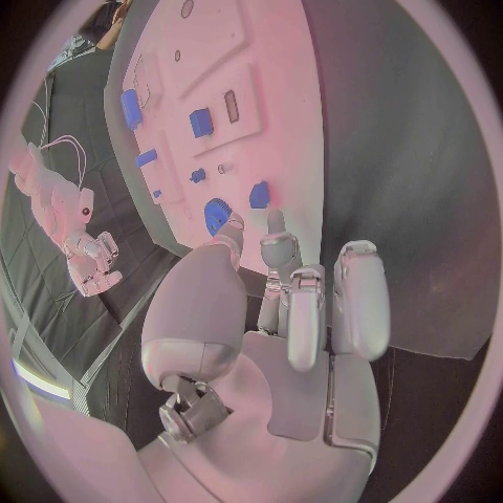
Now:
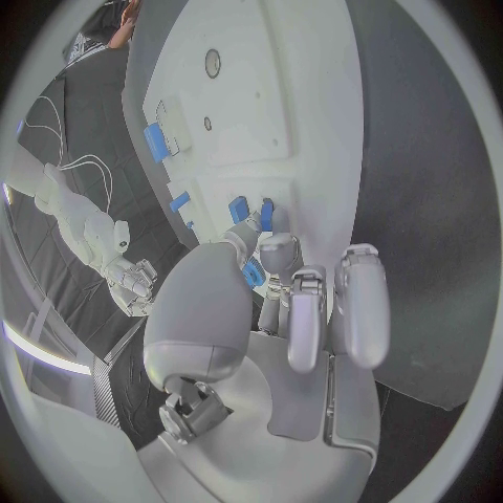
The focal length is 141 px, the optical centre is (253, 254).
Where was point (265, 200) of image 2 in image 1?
[227, 97]
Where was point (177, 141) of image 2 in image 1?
[149, 87]
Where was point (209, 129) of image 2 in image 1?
[178, 60]
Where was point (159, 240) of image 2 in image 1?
[135, 249]
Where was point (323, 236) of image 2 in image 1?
[291, 111]
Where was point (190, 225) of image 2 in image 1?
[157, 196]
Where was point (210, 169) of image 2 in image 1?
[177, 107]
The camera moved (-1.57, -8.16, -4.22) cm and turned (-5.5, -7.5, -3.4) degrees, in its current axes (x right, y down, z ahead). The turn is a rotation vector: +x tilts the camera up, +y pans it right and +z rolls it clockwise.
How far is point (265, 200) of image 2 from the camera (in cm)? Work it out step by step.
Same point in image 1: (227, 97)
Lens distortion: too large to triangulate
Depth ~ 12.9 cm
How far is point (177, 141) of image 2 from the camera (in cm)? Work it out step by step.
Same point in image 1: (149, 87)
Lens distortion: too large to triangulate
Depth ~ 15.3 cm
